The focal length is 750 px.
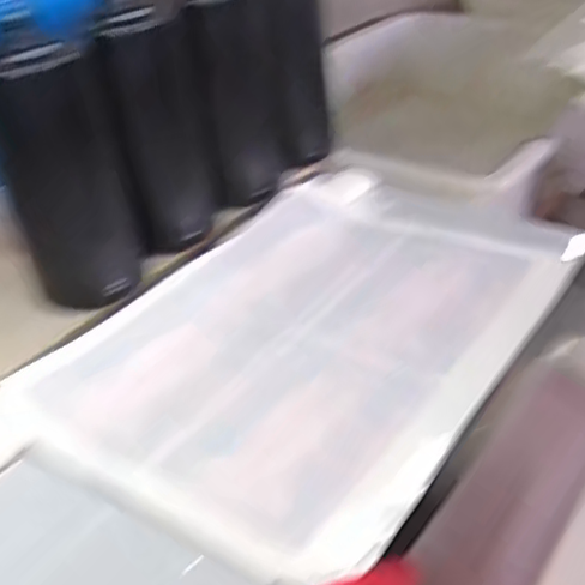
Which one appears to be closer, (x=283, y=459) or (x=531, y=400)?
(x=283, y=459)

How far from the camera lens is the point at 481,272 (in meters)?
0.505

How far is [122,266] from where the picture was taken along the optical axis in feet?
1.734

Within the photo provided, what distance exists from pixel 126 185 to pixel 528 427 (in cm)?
33.5

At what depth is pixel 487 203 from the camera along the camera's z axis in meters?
0.582

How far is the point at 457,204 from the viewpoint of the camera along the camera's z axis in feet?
1.946

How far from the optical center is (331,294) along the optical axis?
501mm

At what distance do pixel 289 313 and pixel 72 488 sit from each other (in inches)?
6.95

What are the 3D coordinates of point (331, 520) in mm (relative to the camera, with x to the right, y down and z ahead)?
(19, 110, 360)

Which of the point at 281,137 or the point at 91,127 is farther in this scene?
the point at 281,137

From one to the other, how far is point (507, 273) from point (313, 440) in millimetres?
189

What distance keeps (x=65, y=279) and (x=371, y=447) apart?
0.814ft

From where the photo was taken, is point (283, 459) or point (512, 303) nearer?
point (283, 459)

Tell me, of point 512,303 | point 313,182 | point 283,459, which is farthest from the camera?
point 313,182

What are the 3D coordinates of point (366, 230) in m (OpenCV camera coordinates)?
(0.057, -0.047, 0.570)

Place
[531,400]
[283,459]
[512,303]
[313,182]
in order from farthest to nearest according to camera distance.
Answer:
[313,182] > [531,400] > [512,303] > [283,459]

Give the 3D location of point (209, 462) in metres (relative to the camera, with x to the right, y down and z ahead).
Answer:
(-0.044, 0.090, 0.399)

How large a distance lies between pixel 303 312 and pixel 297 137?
22.9 centimetres

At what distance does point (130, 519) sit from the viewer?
372 mm

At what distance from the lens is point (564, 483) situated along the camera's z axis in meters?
0.532

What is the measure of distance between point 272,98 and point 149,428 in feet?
1.060

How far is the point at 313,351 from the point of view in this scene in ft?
1.525

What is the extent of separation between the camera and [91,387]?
1.475 ft
